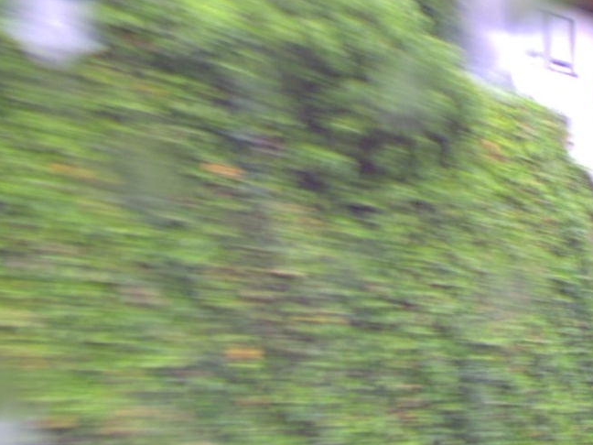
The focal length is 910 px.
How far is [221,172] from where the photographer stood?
5377 millimetres

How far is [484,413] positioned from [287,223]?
6.14 ft

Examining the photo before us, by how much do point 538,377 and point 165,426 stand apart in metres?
3.55

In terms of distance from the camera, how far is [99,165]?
4.85 m

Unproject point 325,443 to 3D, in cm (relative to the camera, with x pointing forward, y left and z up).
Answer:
(513, -17, -122)

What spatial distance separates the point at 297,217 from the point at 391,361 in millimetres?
1147

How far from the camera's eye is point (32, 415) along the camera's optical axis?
3957mm

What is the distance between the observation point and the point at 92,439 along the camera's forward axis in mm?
4154

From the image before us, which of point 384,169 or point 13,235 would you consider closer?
point 13,235

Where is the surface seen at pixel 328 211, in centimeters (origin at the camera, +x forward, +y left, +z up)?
(596, -20, 6)

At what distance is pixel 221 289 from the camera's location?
16.7ft

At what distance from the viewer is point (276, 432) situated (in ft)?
16.4

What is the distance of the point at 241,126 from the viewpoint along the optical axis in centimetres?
546

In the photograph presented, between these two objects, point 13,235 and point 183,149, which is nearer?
point 13,235

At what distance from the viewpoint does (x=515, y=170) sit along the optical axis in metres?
7.86

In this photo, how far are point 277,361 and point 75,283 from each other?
134 centimetres

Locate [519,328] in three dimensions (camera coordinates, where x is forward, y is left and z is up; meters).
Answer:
(6.88, -1.67, -0.77)

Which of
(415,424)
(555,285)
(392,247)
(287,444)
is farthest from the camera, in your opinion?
(555,285)

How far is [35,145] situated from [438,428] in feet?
10.0

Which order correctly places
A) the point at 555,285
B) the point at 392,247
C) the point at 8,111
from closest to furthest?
the point at 8,111
the point at 392,247
the point at 555,285

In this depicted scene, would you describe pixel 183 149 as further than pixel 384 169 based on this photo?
No

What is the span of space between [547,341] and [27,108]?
14.3 feet

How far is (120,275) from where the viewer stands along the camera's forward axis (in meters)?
4.57
